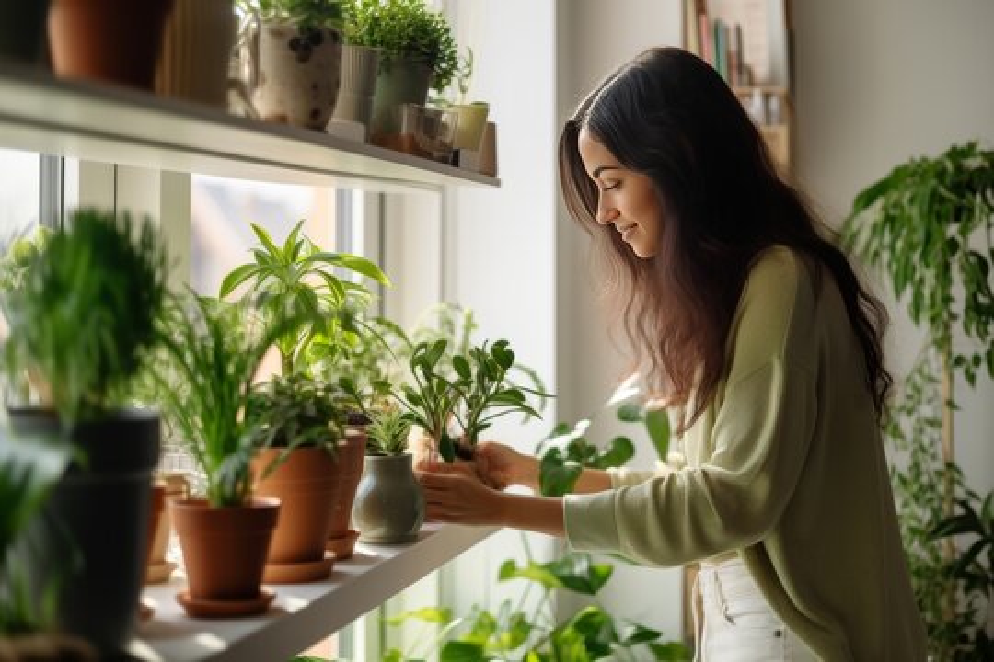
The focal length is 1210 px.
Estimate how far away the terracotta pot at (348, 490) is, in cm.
145.1
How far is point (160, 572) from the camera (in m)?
1.279
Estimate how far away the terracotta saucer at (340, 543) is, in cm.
145.5
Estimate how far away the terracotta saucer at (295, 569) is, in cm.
131.2
